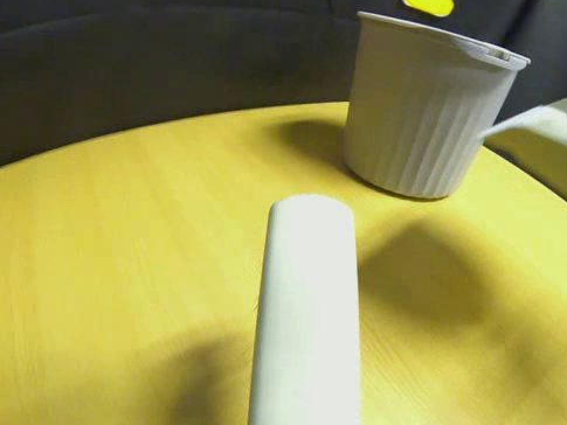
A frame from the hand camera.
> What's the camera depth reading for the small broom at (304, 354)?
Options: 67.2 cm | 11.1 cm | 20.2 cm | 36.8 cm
11.1 cm
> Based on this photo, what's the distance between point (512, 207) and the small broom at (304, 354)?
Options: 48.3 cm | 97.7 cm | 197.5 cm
48.3 cm
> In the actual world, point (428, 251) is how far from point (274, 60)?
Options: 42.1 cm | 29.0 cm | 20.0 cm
42.1 cm
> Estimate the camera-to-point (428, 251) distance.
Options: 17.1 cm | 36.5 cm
36.5 cm
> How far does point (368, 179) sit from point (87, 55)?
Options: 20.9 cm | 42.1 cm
42.1 cm
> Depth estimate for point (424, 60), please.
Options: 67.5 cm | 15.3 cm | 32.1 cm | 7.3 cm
32.1 cm
